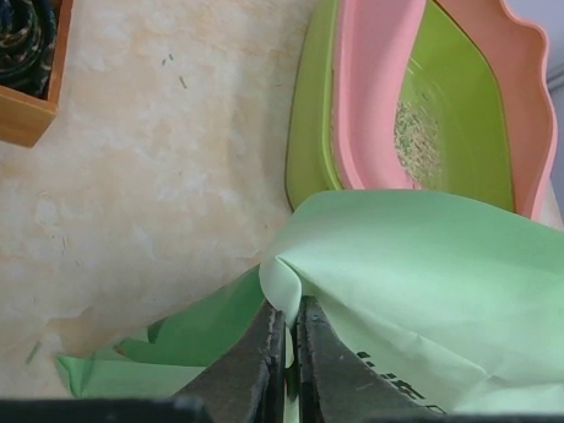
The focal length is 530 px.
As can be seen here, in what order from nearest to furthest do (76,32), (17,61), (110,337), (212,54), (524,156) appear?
(17,61) → (110,337) → (76,32) → (212,54) → (524,156)

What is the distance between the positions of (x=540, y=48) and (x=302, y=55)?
0.276 metres

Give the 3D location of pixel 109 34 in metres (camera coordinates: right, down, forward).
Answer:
(-0.134, -0.136, 0.420)

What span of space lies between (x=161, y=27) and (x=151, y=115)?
3.57 inches

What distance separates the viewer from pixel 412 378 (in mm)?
140

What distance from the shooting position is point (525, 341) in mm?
135

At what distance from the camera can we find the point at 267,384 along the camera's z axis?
86 mm

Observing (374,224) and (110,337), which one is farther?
(110,337)

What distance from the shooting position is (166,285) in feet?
1.222

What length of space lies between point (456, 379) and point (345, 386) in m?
0.067

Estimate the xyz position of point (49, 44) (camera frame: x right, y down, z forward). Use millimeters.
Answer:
(-140, -100, 325)

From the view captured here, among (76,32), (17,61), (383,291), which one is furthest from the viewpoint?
(76,32)

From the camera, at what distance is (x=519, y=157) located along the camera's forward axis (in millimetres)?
597

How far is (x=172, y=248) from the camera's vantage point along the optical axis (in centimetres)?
38.6

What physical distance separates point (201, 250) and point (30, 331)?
0.134 meters

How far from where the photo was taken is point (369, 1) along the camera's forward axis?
0.480 m

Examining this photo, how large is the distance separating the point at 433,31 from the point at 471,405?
0.605 meters

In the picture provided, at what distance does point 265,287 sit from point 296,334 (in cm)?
1.9

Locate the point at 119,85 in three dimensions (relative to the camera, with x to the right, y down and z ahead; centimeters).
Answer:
(-12.3, -9.5, 40.9)

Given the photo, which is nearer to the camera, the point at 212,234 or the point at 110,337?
the point at 110,337

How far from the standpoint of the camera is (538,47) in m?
0.601

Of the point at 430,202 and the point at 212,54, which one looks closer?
the point at 430,202

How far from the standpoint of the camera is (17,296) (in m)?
0.309
